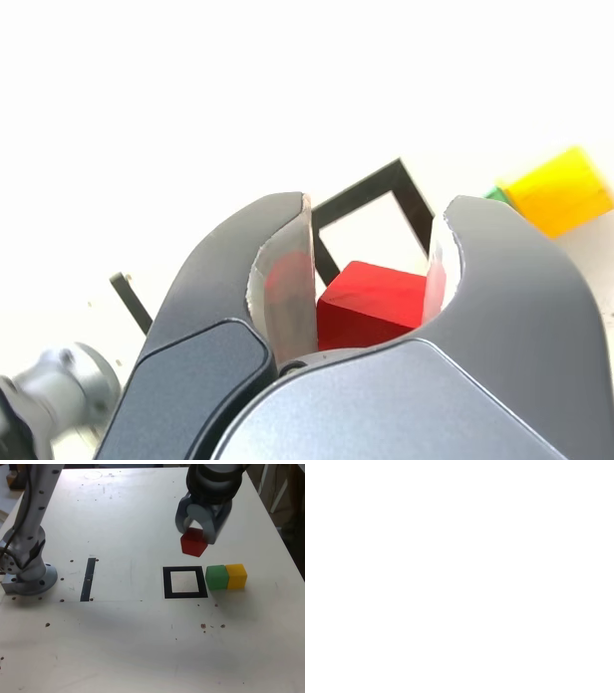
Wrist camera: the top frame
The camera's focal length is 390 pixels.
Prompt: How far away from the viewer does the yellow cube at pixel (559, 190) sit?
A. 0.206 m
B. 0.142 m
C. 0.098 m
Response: A. 0.206 m

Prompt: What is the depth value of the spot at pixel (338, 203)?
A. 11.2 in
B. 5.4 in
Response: A. 11.2 in

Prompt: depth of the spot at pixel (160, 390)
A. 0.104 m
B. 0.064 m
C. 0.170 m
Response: B. 0.064 m

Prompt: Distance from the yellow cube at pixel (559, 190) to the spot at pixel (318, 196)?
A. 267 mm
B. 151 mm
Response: B. 151 mm

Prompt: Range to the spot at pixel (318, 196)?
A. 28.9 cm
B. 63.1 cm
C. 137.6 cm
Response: A. 28.9 cm

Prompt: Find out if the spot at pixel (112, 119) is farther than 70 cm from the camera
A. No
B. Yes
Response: A. No

